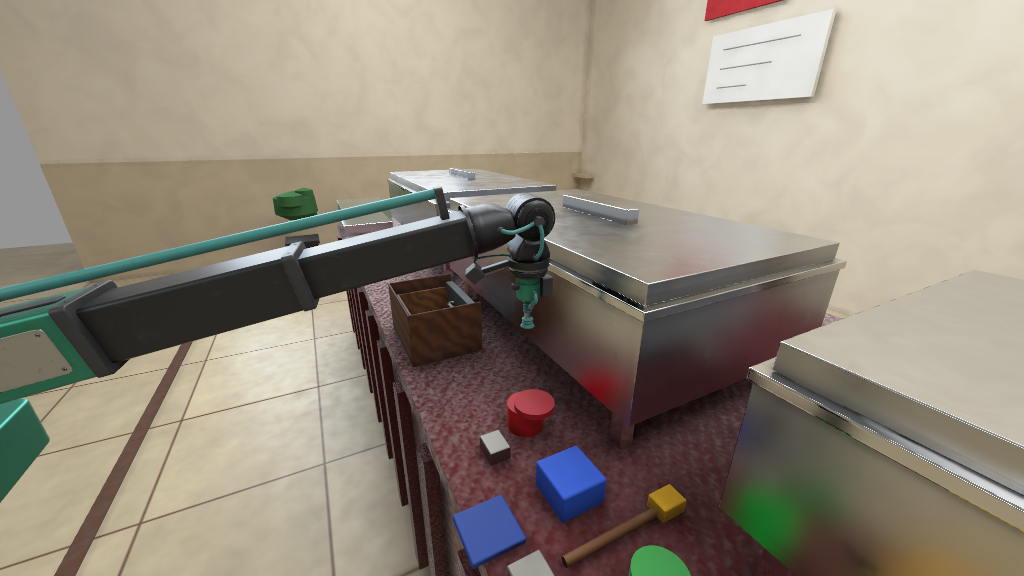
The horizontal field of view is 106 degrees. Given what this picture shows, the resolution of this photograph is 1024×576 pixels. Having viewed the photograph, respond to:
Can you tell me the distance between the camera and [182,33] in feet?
10.960

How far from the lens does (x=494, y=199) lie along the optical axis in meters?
1.235

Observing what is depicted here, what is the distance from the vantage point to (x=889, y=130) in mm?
2610

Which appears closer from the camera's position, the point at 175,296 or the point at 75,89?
the point at 175,296

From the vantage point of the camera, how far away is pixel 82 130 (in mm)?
3262

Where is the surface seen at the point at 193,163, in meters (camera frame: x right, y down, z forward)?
(-2.968, -1.160, 3.646)

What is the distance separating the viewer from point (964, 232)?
93.88 inches

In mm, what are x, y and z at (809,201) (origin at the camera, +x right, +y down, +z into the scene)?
(2355, -685, 3098)

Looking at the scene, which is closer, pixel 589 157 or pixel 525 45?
pixel 525 45

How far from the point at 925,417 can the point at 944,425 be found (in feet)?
0.035

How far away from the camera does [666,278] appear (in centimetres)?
56.7

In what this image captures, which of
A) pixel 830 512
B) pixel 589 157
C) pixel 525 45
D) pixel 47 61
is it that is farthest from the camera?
pixel 589 157

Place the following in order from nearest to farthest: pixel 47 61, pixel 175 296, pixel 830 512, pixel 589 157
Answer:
pixel 830 512, pixel 175 296, pixel 47 61, pixel 589 157

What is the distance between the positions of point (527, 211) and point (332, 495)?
147.7 cm

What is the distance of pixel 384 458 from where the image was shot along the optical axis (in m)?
1.672

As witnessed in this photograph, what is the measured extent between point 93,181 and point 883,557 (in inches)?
201.30

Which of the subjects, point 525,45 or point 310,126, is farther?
point 525,45

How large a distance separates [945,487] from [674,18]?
15.578 feet

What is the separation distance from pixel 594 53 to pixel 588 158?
126.5 centimetres

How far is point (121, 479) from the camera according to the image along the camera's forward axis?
5.123 feet

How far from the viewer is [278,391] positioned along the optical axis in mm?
2103

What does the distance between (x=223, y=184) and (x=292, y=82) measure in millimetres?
1195

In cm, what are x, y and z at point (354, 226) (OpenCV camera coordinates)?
(-87.0, -34.0, 216.3)
